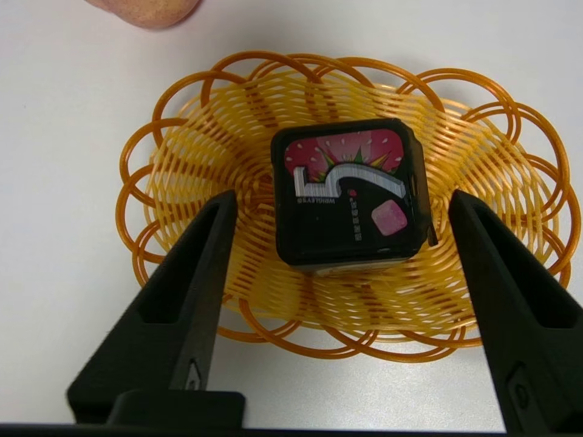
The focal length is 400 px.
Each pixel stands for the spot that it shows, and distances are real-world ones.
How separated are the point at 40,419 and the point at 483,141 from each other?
0.885 ft

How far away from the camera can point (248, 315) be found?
0.167 metres

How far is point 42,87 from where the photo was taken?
22.7 cm

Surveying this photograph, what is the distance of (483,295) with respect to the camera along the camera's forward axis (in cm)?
9.6

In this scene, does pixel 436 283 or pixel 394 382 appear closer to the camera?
pixel 436 283

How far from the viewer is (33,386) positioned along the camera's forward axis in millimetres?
222

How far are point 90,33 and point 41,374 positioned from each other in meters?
0.193

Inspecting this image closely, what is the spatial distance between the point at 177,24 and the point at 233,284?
149 mm

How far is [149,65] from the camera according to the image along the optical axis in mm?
222

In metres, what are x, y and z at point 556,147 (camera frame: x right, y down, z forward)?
(0.102, -0.027, 0.146)

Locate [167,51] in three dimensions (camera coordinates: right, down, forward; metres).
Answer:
(-0.069, -0.092, 0.221)

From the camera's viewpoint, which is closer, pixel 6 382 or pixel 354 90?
pixel 354 90

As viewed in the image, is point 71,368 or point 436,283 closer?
point 436,283

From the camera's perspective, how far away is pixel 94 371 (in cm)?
6.7

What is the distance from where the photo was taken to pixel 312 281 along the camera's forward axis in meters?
0.167

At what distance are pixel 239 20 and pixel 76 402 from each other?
20.8 cm

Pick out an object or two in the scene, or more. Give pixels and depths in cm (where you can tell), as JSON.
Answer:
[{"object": "black box", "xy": [348, 194]}, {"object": "yellow basket", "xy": [498, 164], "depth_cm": 16.5}]

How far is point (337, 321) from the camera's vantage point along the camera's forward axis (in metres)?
0.159
